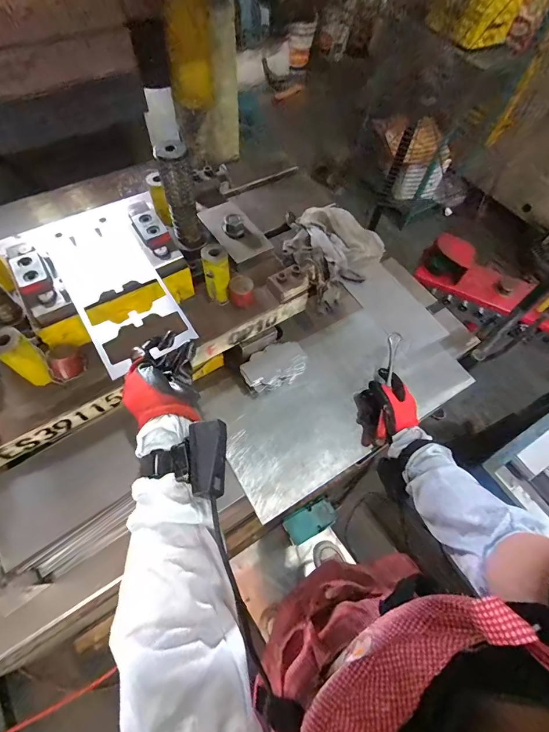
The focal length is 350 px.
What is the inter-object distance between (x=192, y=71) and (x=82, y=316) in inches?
12.43

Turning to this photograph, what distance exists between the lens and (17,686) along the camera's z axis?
1.312 meters

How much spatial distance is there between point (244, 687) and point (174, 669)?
0.051 metres

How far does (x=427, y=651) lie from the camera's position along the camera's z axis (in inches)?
9.15

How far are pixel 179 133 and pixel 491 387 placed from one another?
5.771ft

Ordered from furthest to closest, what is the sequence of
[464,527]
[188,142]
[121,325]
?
[188,142] → [121,325] → [464,527]

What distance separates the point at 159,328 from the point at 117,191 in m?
1.017

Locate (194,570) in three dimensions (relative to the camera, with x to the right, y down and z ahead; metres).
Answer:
(-0.067, 0.172, 0.295)

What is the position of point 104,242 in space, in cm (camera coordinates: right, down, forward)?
(-26.4, -19.3, 54.4)

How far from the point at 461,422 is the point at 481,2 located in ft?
6.210

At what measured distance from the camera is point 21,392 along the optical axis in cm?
50.5

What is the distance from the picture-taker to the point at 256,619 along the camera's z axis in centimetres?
119.4

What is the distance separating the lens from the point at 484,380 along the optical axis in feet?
5.828

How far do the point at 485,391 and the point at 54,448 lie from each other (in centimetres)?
191.2

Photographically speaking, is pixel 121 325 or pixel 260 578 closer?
pixel 121 325

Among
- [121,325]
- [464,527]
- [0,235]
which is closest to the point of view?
[464,527]

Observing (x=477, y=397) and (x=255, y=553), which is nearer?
(x=255, y=553)

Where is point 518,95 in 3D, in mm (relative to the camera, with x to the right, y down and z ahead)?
(1445, -1599, 2070)

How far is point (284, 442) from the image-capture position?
2.092 feet

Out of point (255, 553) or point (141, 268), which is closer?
point (141, 268)

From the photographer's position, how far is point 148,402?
37.7cm

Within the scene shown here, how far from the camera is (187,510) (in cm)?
31.6

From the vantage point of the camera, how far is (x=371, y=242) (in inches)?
32.69
